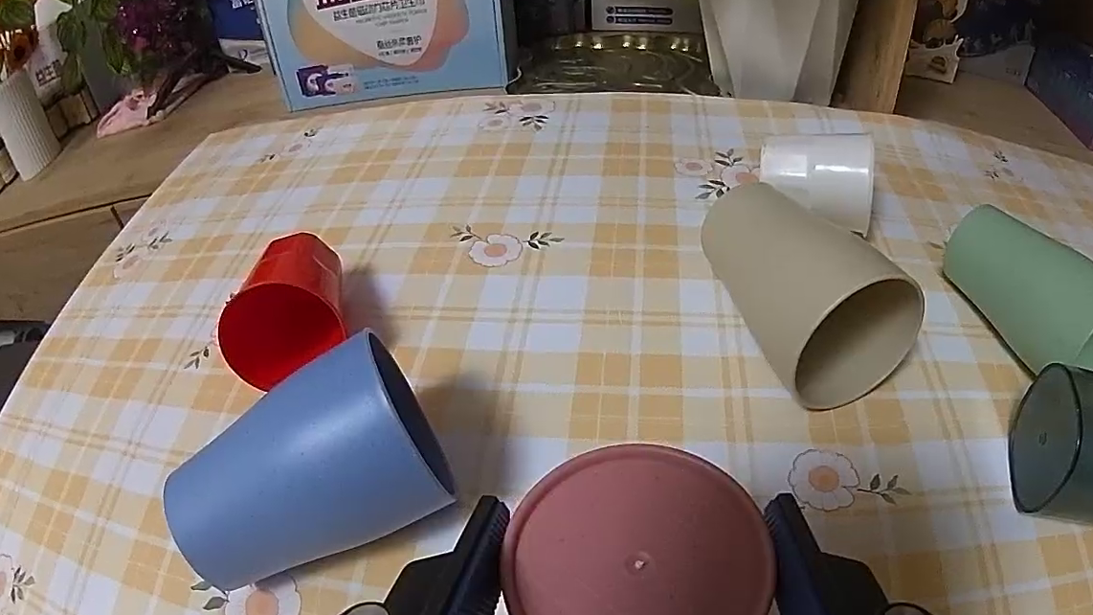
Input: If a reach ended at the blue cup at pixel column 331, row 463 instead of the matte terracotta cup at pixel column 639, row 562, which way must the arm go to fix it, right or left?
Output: Right
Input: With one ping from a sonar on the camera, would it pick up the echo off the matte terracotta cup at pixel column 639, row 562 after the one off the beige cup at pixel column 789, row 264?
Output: No
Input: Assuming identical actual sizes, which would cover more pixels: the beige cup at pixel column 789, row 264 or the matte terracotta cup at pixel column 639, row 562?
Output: The matte terracotta cup
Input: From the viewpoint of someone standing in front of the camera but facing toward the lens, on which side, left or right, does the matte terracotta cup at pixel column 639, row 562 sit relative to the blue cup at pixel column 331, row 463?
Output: Left
